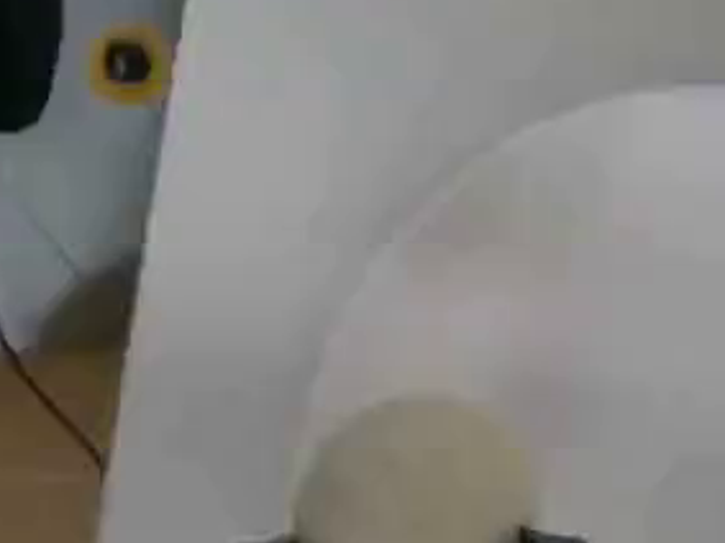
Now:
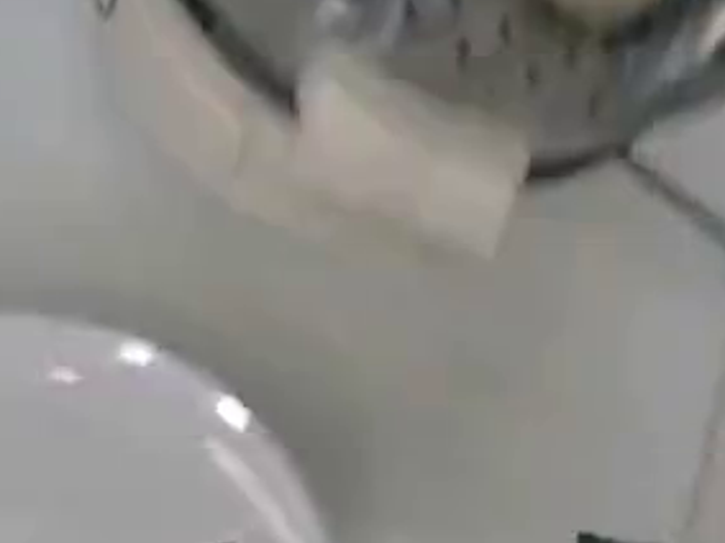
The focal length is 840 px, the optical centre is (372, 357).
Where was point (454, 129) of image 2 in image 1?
out of view
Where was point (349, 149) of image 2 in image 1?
out of view
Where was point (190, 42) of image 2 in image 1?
out of view
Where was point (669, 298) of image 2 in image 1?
out of view
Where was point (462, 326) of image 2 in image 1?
out of view
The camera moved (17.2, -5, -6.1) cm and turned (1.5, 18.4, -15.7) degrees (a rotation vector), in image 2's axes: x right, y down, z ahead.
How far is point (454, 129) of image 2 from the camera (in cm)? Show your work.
In image 1: out of view, so can't triangulate
Estimated depth ≈ 28.2 cm
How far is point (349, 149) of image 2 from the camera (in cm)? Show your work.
In image 1: out of view, so can't triangulate
Estimated depth ≈ 27.2 cm
